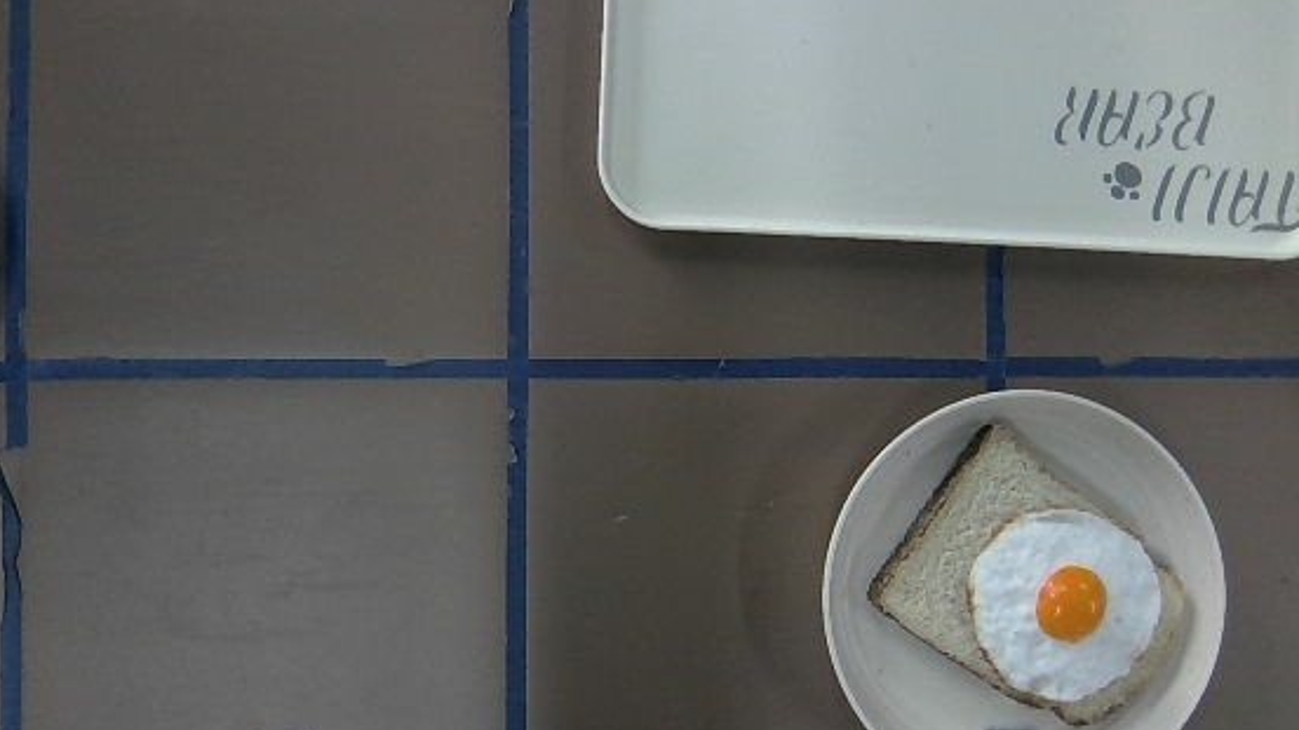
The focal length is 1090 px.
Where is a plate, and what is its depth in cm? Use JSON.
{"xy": [926, 710], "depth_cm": 53.1}
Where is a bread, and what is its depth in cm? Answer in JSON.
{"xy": [999, 484], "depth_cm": 52.4}
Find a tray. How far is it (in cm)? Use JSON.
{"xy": [900, 22], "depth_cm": 54.6}
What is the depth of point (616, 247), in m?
0.54
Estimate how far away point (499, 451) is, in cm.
53.2
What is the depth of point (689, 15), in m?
0.54
